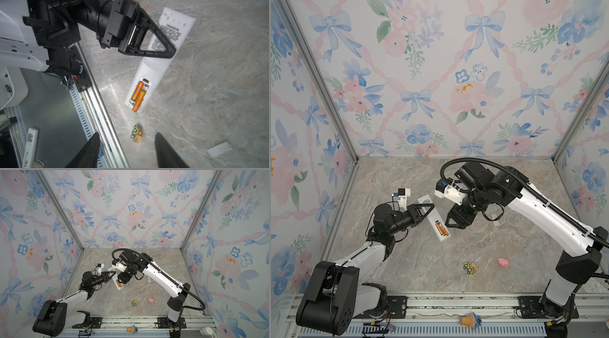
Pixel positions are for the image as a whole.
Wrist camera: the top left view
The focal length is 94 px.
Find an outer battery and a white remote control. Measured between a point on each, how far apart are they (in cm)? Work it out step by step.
Outer battery: at (139, 101), depth ≈ 19.1 cm
White remote control: at (157, 64), depth ≈ 16.4 cm
Offset in the image plane ≈ 7.1 cm
Depth offset = 19.1 - 16.4 = 2.7 cm
Straight-line distance = sqrt(offset in the image plane^2 + depth offset^2) = sqrt(7.1^2 + 2.7^2) = 7.6 cm
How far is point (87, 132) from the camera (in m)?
0.407
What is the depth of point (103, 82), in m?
0.401
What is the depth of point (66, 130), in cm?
43.2
